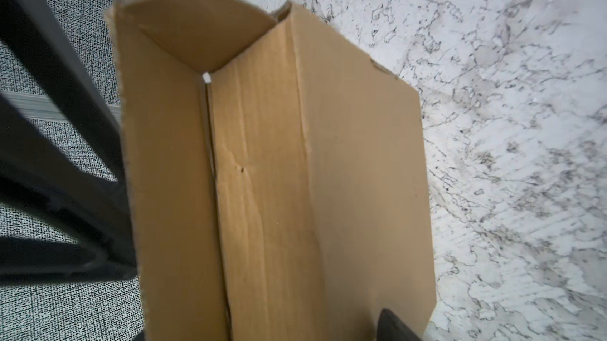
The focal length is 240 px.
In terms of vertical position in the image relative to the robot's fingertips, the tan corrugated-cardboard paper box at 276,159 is further up.
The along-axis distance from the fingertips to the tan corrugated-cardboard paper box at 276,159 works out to 0.009 meters.
